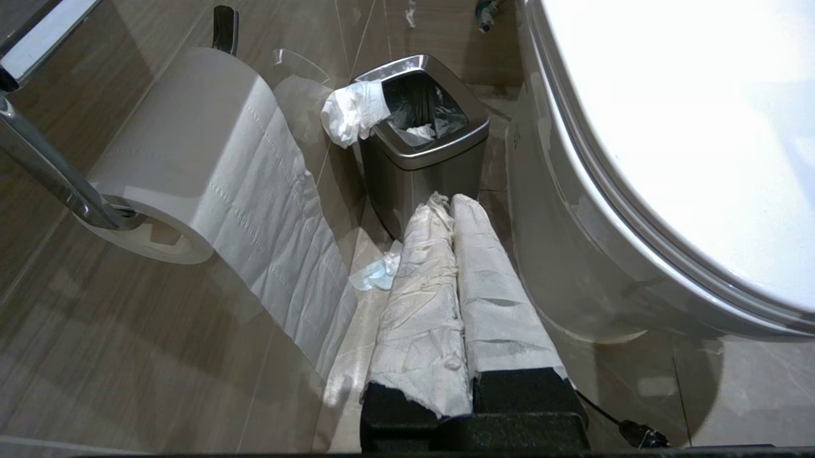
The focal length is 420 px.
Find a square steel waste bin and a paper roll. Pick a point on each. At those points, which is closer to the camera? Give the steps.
Square steel waste bin: pixel (411, 170), depth ≈ 64.2 cm
Paper roll: pixel (202, 164), depth ≈ 18.6 cm
Depths: 18.6 < 64.2
Answer: paper roll
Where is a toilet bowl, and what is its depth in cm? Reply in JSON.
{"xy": [660, 132], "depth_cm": 39.7}
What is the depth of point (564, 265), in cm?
60.9
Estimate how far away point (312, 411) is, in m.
0.68
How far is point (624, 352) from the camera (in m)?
0.68
